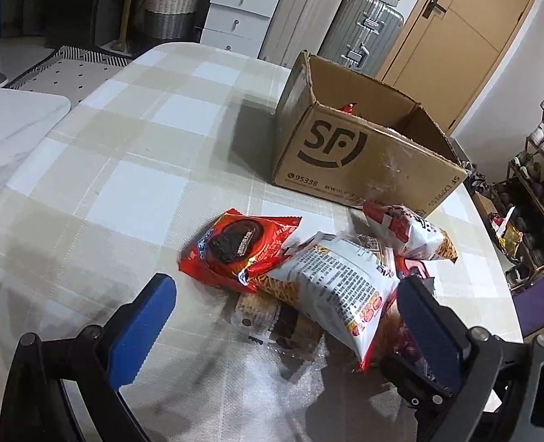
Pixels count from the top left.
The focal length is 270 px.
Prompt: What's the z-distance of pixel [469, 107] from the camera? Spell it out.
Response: two hundred twenty-eight centimetres

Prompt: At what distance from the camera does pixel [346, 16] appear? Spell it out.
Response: one hundred twenty-nine centimetres

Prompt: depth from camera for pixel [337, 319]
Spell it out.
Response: seventeen centimetres

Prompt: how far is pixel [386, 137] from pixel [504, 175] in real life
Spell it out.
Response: two hundred seventy-seven centimetres

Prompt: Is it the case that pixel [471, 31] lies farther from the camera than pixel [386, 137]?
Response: yes

